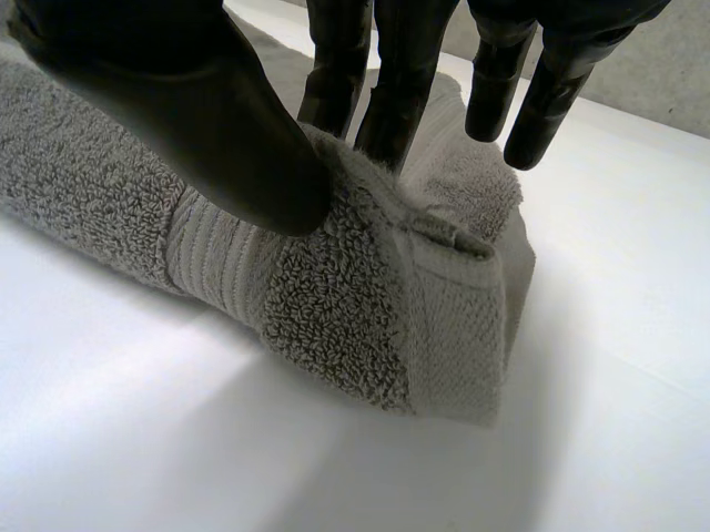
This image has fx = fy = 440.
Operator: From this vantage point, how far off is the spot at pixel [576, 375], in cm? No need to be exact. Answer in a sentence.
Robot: The spot at pixel [576, 375] sits 28 cm from the camera.
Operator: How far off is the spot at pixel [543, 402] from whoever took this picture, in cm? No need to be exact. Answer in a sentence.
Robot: Looking through the camera, the spot at pixel [543, 402] is about 27 cm away.
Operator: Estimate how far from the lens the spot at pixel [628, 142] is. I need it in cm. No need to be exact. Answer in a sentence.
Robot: The z-distance from the camera to the spot at pixel [628, 142] is 53 cm.
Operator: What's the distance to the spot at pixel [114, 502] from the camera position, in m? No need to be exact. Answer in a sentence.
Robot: The spot at pixel [114, 502] sits 0.21 m from the camera.
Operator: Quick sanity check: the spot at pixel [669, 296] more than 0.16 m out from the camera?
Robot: Yes
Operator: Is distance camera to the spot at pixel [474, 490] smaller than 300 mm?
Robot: Yes
